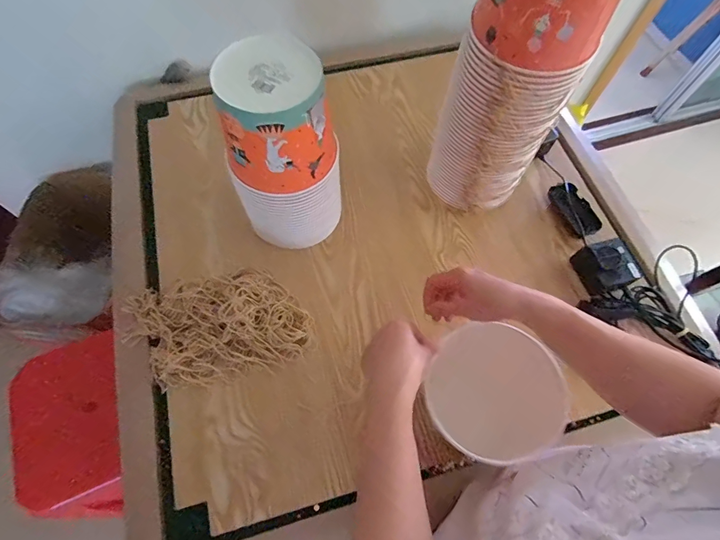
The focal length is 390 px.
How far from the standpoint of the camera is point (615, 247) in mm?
643

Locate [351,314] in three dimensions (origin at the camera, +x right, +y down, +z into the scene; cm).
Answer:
(-1.4, 7.2, 63.0)

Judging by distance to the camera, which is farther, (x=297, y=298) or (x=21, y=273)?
(x=21, y=273)

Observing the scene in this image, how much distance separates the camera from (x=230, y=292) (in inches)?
23.63

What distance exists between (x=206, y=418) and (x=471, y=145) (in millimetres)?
552

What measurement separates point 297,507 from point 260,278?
33.3 cm

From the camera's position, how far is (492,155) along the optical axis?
22.87 inches

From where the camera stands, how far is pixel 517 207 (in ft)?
2.345

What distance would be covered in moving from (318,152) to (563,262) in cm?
46.8

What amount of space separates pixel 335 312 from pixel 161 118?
551 mm

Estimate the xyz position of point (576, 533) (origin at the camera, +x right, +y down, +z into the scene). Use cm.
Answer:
(14.5, 17.7, 26.3)

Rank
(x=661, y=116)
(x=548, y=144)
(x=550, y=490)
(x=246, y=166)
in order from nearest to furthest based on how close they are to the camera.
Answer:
1. (x=550, y=490)
2. (x=246, y=166)
3. (x=548, y=144)
4. (x=661, y=116)

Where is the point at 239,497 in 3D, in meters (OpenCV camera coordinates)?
(-0.161, 0.303, 0.523)

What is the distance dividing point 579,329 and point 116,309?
2.135 feet

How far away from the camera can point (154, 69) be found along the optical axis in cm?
88.7

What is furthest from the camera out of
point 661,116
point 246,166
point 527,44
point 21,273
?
point 661,116

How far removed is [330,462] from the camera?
549 mm

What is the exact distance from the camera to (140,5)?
78.5 cm

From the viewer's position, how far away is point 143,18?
2.638 feet

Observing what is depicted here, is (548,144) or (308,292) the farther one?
(548,144)

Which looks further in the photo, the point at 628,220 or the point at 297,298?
the point at 628,220

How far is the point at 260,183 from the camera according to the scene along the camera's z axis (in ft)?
1.750

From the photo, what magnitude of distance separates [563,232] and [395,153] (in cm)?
33.9
